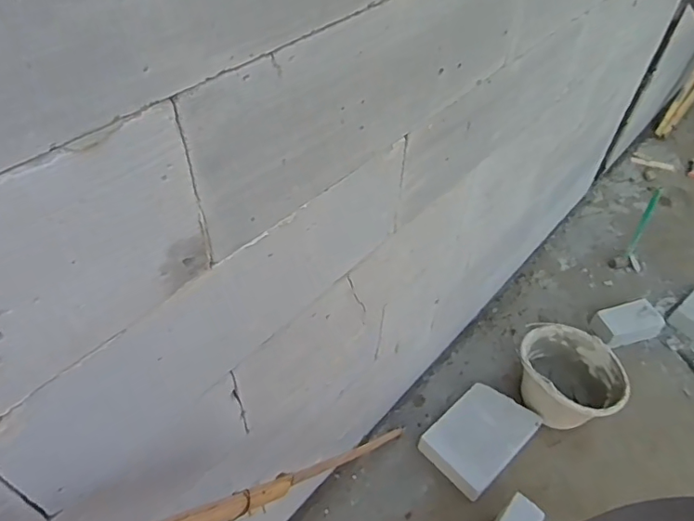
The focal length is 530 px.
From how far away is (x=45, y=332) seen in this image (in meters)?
0.44

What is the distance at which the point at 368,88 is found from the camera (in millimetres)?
612

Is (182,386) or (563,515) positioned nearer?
(182,386)

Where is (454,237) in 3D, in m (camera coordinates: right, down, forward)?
(0.238, -0.051, 1.170)

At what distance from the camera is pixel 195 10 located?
0.39 metres

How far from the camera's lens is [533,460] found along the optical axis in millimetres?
1498

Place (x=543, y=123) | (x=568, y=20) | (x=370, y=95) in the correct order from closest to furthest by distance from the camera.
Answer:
(x=370, y=95), (x=568, y=20), (x=543, y=123)

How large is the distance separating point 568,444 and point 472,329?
18.32 inches

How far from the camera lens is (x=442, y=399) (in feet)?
5.30

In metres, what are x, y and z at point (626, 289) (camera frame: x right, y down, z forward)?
(1.034, 0.106, 1.955)

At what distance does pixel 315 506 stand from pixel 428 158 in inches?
40.16

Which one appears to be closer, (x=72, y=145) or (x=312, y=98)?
(x=72, y=145)

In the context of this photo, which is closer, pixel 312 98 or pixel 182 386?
pixel 312 98

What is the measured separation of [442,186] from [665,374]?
124.6 cm

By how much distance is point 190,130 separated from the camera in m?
0.45

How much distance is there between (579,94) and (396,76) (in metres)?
0.93

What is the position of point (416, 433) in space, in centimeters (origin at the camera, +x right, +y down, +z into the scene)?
(20.3, 50.3, 153.7)

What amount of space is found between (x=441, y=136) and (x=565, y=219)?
154.5cm

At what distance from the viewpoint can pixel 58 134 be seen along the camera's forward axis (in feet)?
1.18

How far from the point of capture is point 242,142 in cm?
50.1

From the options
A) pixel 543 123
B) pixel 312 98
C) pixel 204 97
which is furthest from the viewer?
pixel 543 123

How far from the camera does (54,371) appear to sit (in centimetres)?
46.5

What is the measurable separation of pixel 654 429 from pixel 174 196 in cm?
178.3
